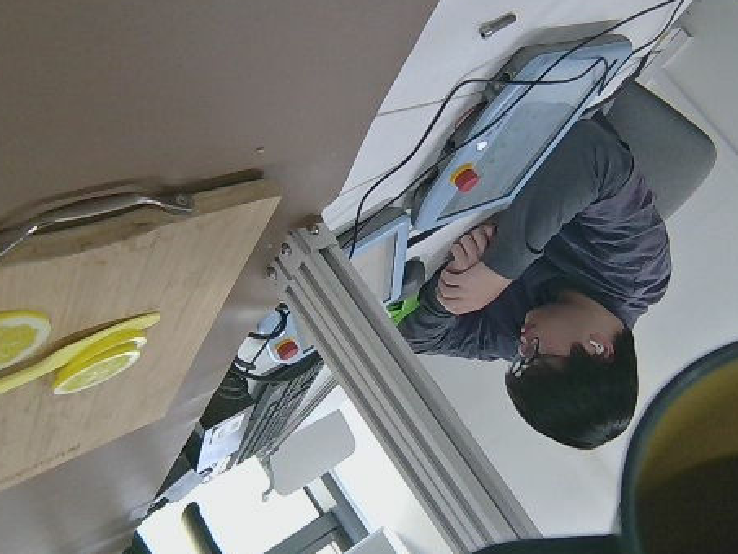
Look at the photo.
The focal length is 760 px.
- Estimate depth: point (525, 359). Answer in a sentence.
- As far as I can tell, point (525, 359) is 131.2 cm from the camera.
- Out of point (17, 246) and point (434, 279), which one is the farther away? Answer in a sentence.
- In this photo, of point (17, 246) and point (434, 279), the more distant one is point (434, 279).
- How far back from the lens is point (714, 357)? Tell me briefly.
- In camera coordinates, point (714, 357) has a depth of 12.5 cm.
- How far does the camera sit from point (531, 300)? Answer in a sentence.
- As far as I can tell, point (531, 300) is 138.9 cm from the camera.
- Report the point-to-point distance between point (541, 176) and point (209, 321). Answer in a sentence.
- The segment joining point (541, 176) and point (209, 321) has a length of 68.5 cm.
